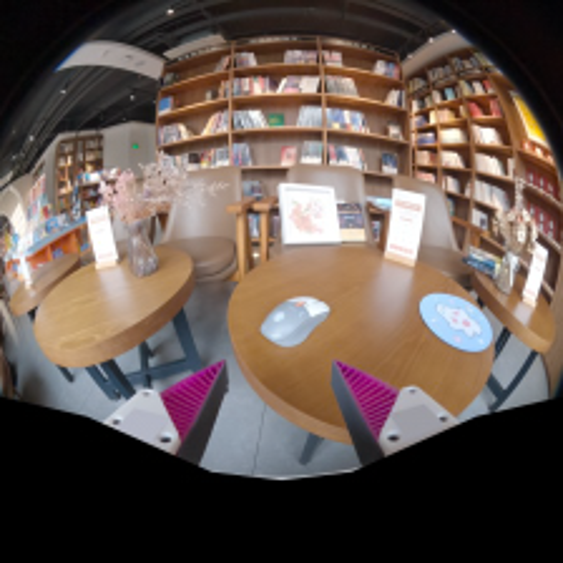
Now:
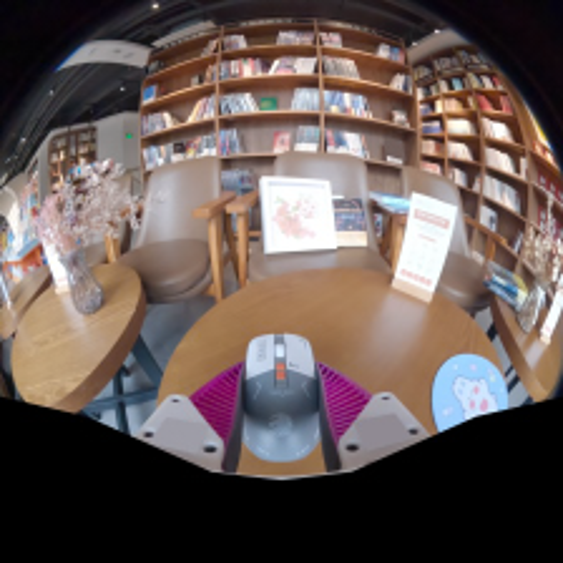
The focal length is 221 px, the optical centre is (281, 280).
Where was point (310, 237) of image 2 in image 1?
[319, 232]
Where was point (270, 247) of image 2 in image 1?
[287, 239]
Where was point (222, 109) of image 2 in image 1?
[235, 124]
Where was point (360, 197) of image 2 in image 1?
[359, 201]
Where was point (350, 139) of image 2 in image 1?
[350, 153]
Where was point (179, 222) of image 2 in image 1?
[204, 221]
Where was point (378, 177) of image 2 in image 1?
[375, 187]
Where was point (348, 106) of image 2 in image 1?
[347, 123]
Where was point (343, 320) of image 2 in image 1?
[350, 272]
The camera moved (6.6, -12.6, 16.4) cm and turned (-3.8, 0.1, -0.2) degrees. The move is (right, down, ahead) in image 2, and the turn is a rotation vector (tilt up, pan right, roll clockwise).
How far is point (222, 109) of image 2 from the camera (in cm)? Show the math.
Same point in image 1: (235, 124)
Lens distortion: too large to triangulate
Estimated depth ≈ 135.6 cm
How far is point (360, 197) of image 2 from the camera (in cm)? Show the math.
Same point in image 1: (359, 201)
Lens distortion: too large to triangulate
Estimated depth ≈ 90.1 cm
